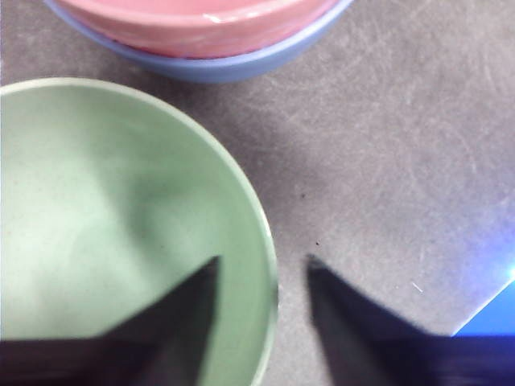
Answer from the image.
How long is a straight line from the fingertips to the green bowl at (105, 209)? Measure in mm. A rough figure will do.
110 mm
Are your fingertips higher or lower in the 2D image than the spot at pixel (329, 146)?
lower
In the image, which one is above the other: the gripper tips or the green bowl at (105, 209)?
the green bowl at (105, 209)
